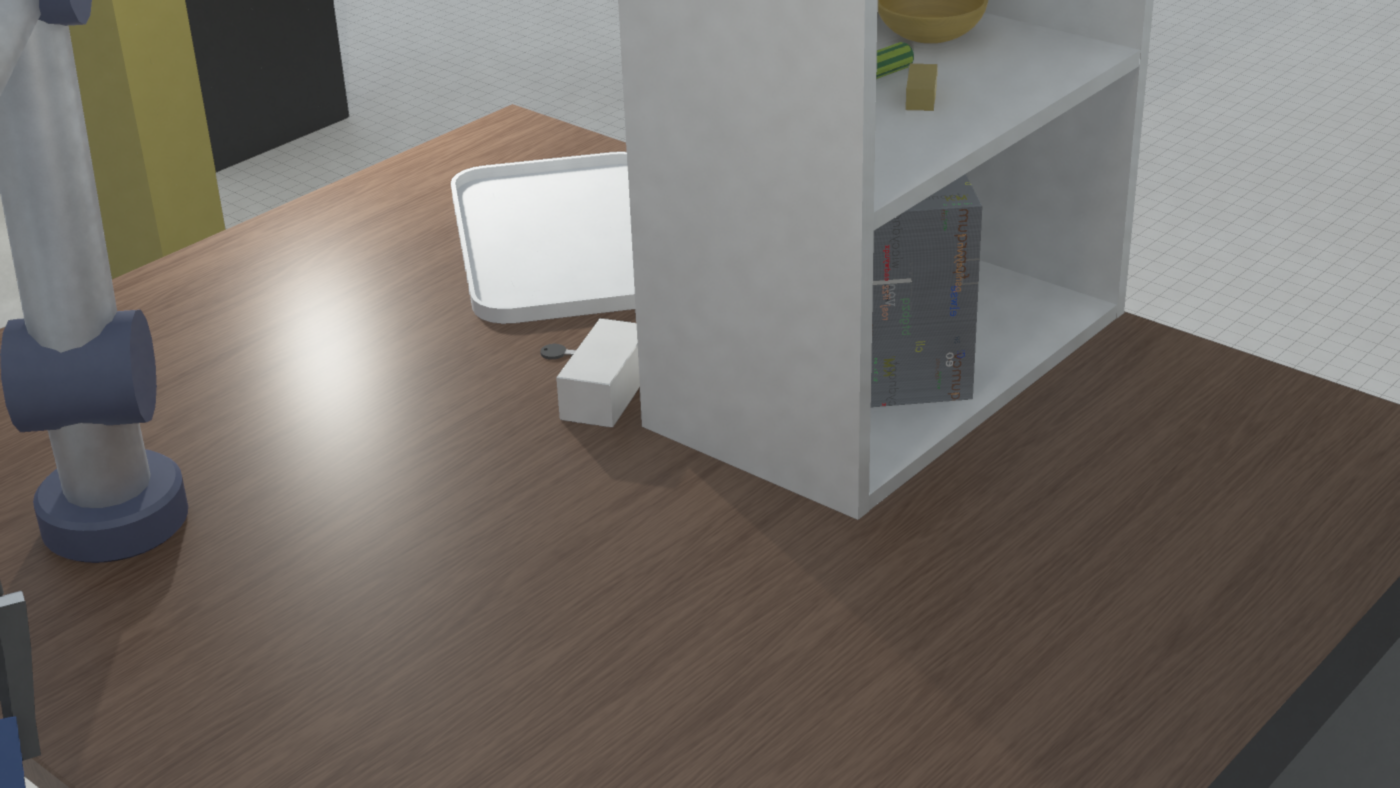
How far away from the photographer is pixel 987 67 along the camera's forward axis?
148.4cm

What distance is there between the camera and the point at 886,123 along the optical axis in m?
1.399

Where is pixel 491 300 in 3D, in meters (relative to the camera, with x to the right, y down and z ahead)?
(-0.183, -0.082, 1.686)

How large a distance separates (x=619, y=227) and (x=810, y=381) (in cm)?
48.7

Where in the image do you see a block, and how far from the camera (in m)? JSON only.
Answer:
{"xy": [921, 87], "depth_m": 1.411}

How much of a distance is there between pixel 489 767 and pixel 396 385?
1.555 ft

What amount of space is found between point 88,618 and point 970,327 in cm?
67.4

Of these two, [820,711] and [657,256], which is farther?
[657,256]

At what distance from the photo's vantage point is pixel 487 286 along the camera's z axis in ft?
5.606

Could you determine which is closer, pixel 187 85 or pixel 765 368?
pixel 765 368

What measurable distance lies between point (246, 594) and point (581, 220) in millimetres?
601

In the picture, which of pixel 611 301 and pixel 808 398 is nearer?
pixel 808 398

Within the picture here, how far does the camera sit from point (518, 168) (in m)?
1.905

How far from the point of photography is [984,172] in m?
1.655

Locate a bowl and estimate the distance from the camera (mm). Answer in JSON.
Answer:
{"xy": [931, 18], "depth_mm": 1494}

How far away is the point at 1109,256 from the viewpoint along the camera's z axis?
1.607 m

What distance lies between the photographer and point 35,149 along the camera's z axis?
49.58 inches

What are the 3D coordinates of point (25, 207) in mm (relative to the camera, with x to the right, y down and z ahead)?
(-446, -123, 1274)

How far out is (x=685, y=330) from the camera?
4.680 feet
